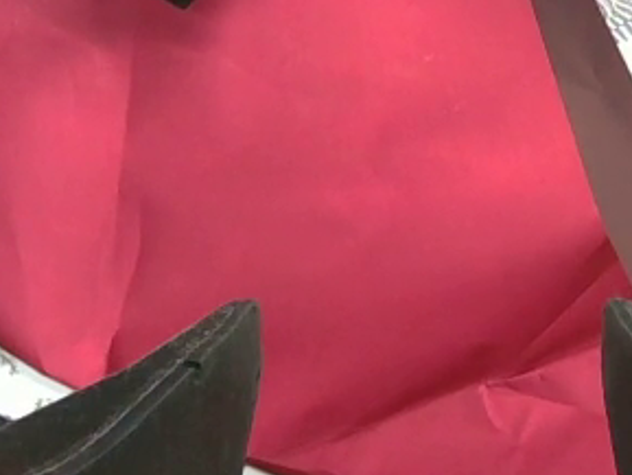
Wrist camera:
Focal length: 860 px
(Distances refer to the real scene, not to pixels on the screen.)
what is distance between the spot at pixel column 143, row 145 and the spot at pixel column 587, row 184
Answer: 232 millimeters
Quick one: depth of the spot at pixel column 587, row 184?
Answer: 418 millimeters
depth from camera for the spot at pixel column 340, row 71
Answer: 458 millimeters
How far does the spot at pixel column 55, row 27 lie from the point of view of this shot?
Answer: 473 millimeters
